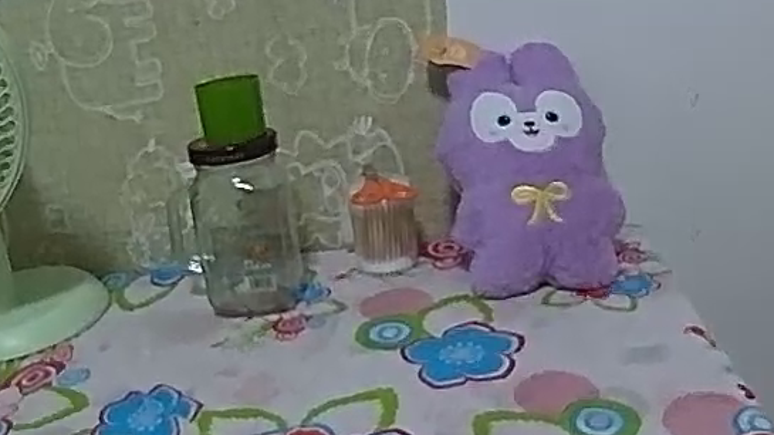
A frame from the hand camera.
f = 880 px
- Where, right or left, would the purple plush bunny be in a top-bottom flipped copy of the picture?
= right
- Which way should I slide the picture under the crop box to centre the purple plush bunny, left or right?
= left
